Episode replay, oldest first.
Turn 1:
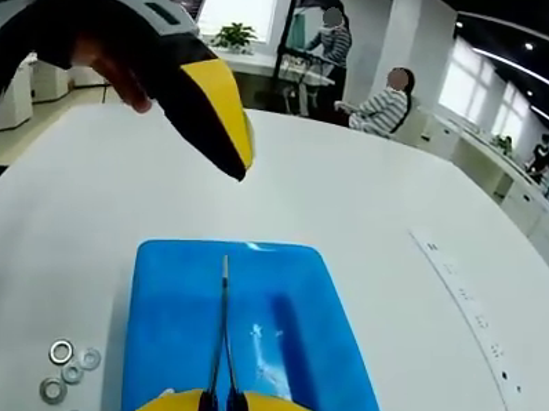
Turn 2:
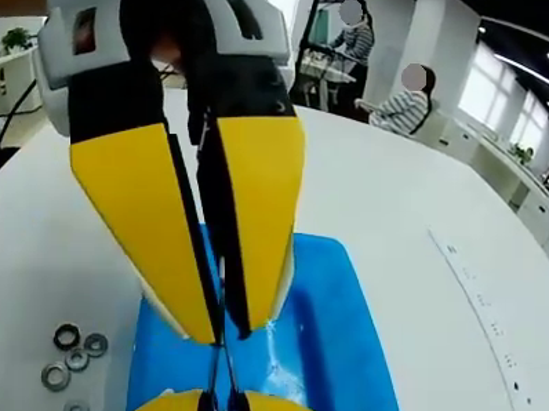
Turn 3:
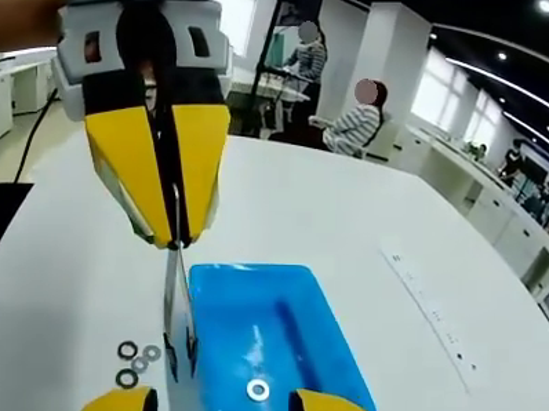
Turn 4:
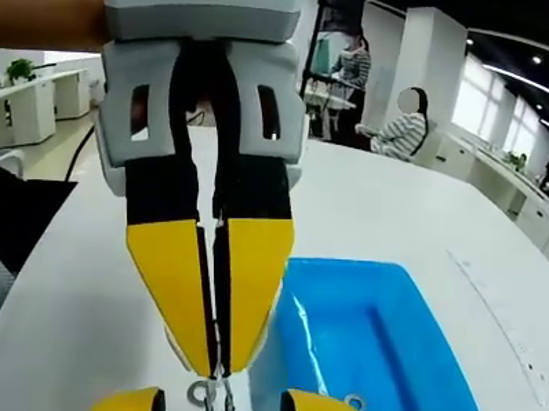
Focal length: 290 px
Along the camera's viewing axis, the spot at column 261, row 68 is 11 cm out.
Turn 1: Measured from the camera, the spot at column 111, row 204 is 27 cm away.
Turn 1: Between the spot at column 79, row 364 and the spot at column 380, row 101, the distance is 203 cm.
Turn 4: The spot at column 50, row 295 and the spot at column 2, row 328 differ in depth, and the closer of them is the spot at column 2, row 328.
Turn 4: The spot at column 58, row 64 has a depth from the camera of 302 cm.
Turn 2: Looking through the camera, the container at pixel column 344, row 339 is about 16 cm away.
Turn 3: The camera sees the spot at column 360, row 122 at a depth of 194 cm.
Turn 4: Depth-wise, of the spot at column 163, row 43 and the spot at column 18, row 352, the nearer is the spot at column 163, row 43.
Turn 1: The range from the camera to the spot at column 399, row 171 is 59 cm.
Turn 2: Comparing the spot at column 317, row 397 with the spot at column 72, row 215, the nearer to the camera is the spot at column 317, row 397.
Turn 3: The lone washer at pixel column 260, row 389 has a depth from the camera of 21 cm.
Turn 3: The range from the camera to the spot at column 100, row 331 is 21 cm.
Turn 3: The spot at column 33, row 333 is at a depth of 18 cm.
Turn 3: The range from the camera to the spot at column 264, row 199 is 50 cm.
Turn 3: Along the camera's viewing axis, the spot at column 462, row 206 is 309 cm out.
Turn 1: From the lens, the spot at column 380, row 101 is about 179 cm away.
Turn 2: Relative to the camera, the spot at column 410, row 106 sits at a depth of 171 cm.
